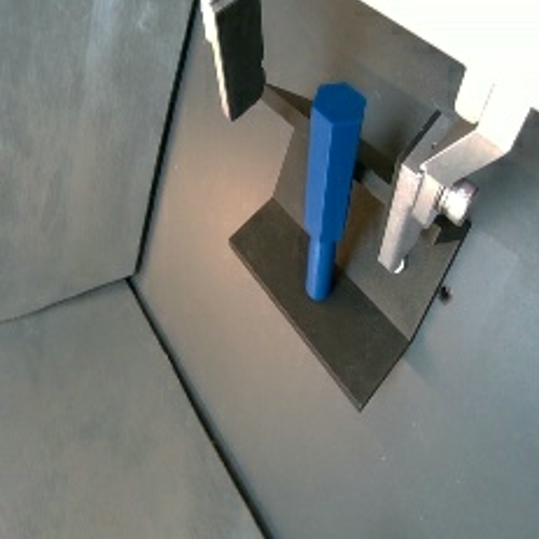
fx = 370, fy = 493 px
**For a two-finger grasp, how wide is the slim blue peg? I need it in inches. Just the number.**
0.8

